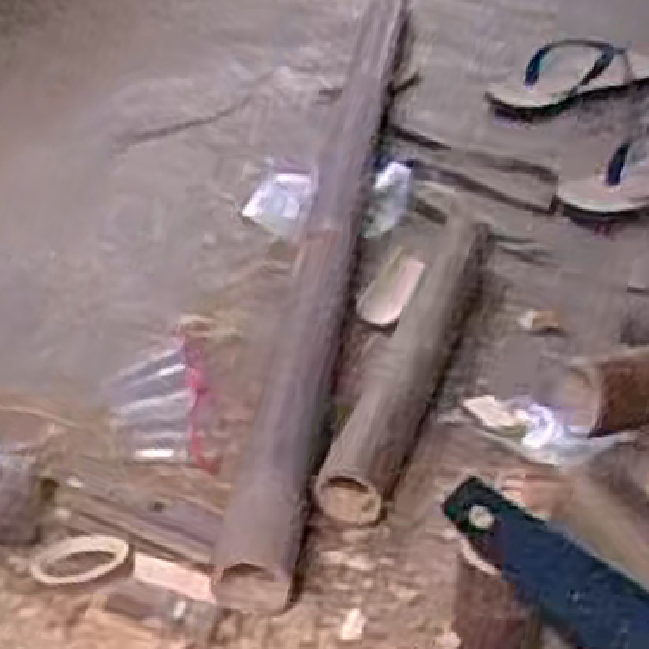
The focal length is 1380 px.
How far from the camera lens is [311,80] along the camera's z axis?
6.295 feet

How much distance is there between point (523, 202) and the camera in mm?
1629

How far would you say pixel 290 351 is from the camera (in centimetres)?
134.2

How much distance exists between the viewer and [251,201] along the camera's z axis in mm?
1594

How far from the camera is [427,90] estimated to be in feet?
6.332

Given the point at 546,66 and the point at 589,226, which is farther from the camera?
the point at 546,66

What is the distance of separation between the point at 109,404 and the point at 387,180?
53.3cm

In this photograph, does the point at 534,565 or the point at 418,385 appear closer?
the point at 534,565

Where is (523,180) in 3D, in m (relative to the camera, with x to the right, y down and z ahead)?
(0.241, -0.173, 1.688)

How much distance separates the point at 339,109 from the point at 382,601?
0.922 m

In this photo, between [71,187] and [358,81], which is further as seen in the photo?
[358,81]

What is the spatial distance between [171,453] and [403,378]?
0.795ft

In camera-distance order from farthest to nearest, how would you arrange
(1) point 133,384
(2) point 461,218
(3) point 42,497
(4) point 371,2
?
(4) point 371,2, (2) point 461,218, (1) point 133,384, (3) point 42,497

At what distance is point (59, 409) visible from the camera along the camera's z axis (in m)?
1.254

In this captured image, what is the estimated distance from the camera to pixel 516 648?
987 mm

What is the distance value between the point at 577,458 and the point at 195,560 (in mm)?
355

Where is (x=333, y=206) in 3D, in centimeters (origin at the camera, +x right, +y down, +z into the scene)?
(1.1, -13.5, 160.6)

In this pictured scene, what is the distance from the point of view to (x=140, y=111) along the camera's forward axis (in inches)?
69.75

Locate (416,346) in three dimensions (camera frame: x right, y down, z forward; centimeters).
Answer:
(9.1, 2.1, 136.4)

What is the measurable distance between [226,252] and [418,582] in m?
0.611

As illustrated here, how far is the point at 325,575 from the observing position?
3.572 ft

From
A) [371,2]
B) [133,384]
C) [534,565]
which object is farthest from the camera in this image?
[371,2]

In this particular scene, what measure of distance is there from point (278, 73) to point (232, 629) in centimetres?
104.0
